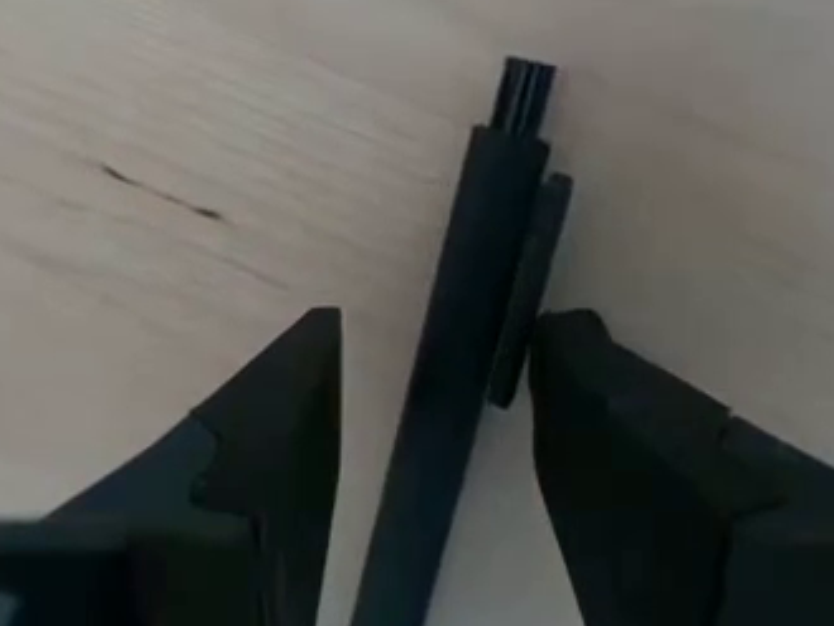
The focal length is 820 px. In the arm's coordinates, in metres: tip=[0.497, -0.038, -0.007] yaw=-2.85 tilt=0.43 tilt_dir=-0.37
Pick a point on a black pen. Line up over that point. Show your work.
Black pen: pixel (463, 311)
Spot straight below the gripper: (453, 335)
Error right in the image ≈ 0.003 m
Error up in the image ≈ 0.004 m
Image right, in the arm's axes = (cos(yaw), sin(yaw)) = (cos(-2.85), sin(-2.85)) = (-0.958, -0.287)
Image up, in the arm's axes = (-sin(yaw), cos(yaw)) = (0.287, -0.958)
Move = error right × image right + error up × image up = 0.003 × (-0.958, -0.287) + 0.004 × (0.287, -0.958) = (-0.002, -0.005) m
New position = tip + move = (0.497, -0.038) + (-0.002, -0.005) = (0.495, -0.043) m
Length of the move = √((-0.002)² + (-0.005)²) = 0.005 m
Lined up to begin with (within 0.02 m)? 0.005 < 0.02, so yes
